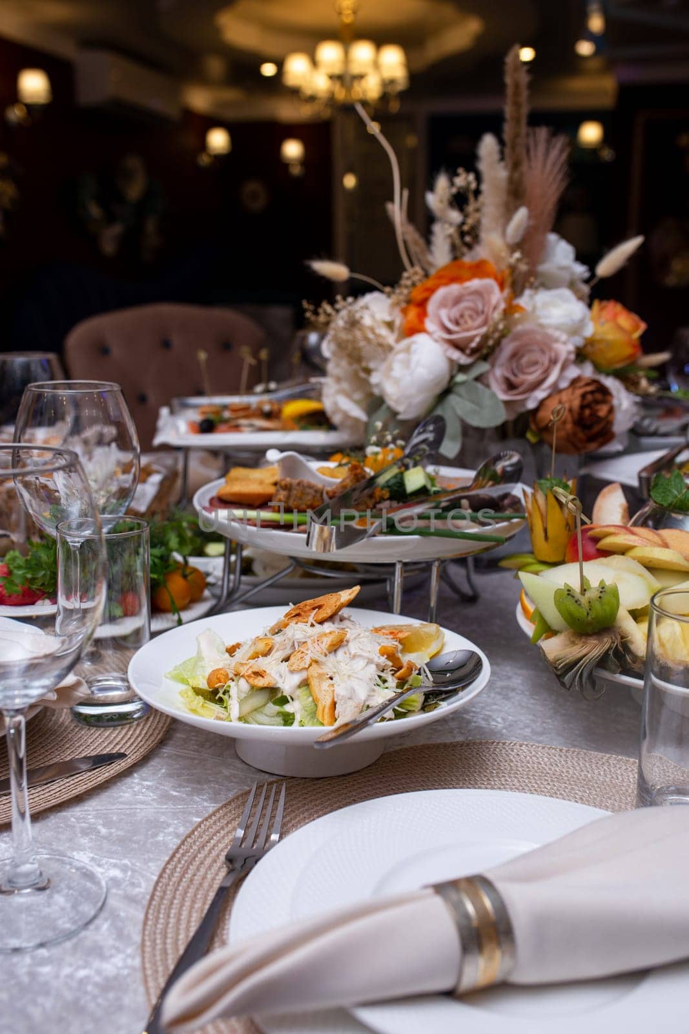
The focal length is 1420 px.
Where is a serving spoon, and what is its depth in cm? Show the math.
Position in the image: (439, 685)
Opposite edges: (313, 744), (478, 656)
Apparent span = √((478 − 313)² + (744 − 656)²) = 187 px
Physical span ≈ 13.5 cm
Depth = focal length × physical span / apparent span = 1420 × 13.5 / 187 = 102.5 cm
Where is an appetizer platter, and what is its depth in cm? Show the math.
Position in the image: (299, 678)
Opposite edges: (131, 682), (487, 675)
Apparent span = √((487 − 131)² + (682 − 675)²) = 356 px
Physical span ≈ 25.3 cm
Depth = focal length × physical span / apparent span = 1420 × 25.3 / 356 = 100.9 cm
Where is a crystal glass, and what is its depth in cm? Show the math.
Position in the image: (115, 618)
Opposite edges: (112, 724), (120, 517)
Apparent span = √((120 − 112)² + (724 − 517)²) = 207 px
Physical span ≈ 16.2 cm
Depth = focal length × physical span / apparent span = 1420 × 16.2 / 207 = 111.1 cm
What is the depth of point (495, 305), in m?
1.51
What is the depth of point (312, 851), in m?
0.86
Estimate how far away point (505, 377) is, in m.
1.53
